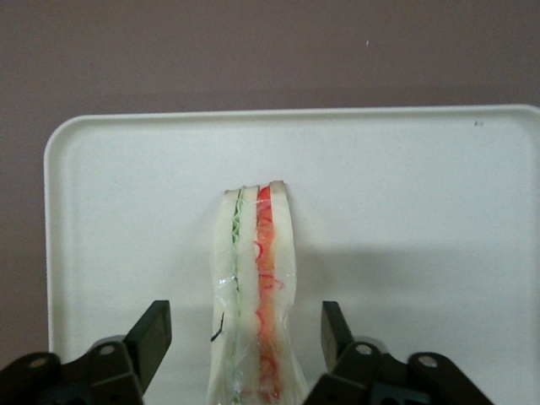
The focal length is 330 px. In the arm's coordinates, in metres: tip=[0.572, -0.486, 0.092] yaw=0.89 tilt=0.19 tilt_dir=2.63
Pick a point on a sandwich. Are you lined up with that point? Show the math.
Sandwich: pixel (255, 295)
Going straight down, the gripper lands at: (253, 295)
Error right in the picture ~ 0.001 m
Error up in the picture ~ 0.000 m
Picture right, in the arm's axes = (cos(yaw), sin(yaw)) = (cos(0.89), sin(0.89)) = (0.629, 0.777)
Picture up, in the arm's axes = (-sin(yaw), cos(yaw)) = (-0.777, 0.629)
Move = error right * picture right + error up * picture up = 0.001 * (0.629, 0.777) + 0.000 * (-0.777, 0.629) = (0.001, 0.001) m
Goal = tip + move = (0.572, -0.486) + (0.001, 0.001) = (0.573, -0.485) m
Length of the move = sqrt(0.001**2 + 0.001**2) = 0.001 m
Lined up (within 0.02 m)? 0.001 < 0.02, so yes
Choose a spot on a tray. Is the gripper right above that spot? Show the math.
Tray: pixel (422, 219)
Going straight down, the gripper lands at: (253, 295)
Error right in the picture ~ 0.123 m
Error up in the picture ~ 0.043 m
Picture right, in the arm's axes = (cos(yaw), sin(yaw)) = (cos(0.89), sin(0.89)) = (0.629, 0.777)
Picture up, in the arm's axes = (-sin(yaw), cos(yaw)) = (-0.777, 0.629)
Move = error right * picture right + error up * picture up = 0.123 * (0.629, 0.777) + 0.043 * (-0.777, 0.629) = (0.044, 0.123) m
Goal = tip + move = (0.572, -0.486) + (0.044, 0.123) = (0.616, -0.363) m
Length of the move = sqrt(0.044**2 + 0.123**2) = 0.131 m
Lined up (within 0.02 m)? 0.131 >= 0.02, so no
